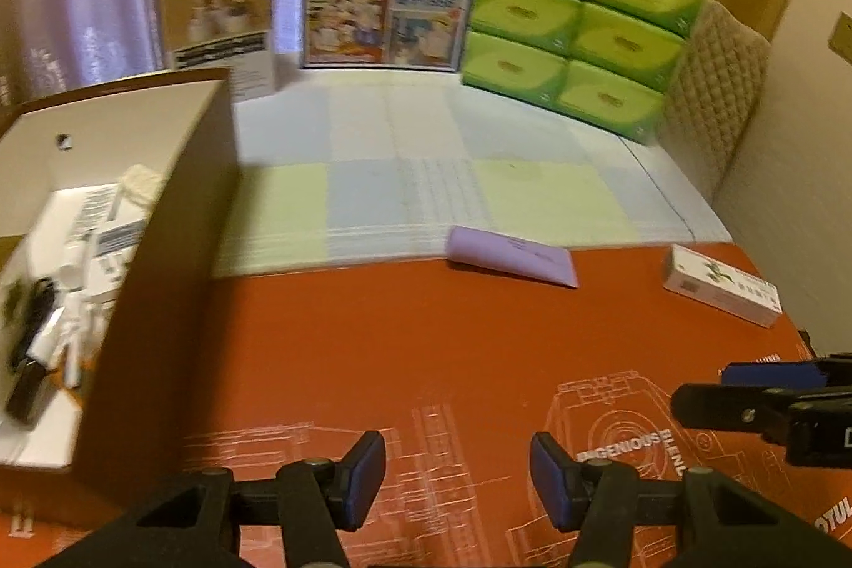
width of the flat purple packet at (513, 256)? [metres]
0.031 metres

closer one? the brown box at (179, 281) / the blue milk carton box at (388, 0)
the brown box

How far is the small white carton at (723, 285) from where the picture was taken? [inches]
15.0 inches

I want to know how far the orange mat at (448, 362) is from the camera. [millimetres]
320 millimetres

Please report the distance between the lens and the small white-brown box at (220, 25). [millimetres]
388 millimetres

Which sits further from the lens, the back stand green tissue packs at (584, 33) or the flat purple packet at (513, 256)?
the back stand green tissue packs

